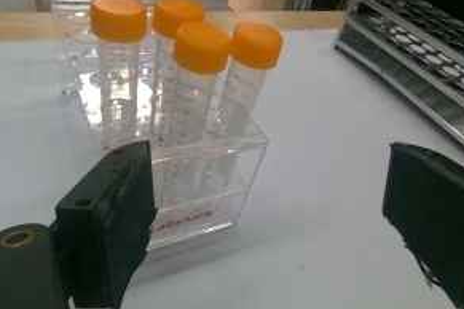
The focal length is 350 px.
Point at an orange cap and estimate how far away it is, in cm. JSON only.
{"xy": [118, 10], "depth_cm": 12.7}
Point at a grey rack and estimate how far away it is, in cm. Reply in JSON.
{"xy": [447, 66], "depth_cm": 35.5}
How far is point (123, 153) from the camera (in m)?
0.092
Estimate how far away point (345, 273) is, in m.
0.210
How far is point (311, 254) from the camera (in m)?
0.215
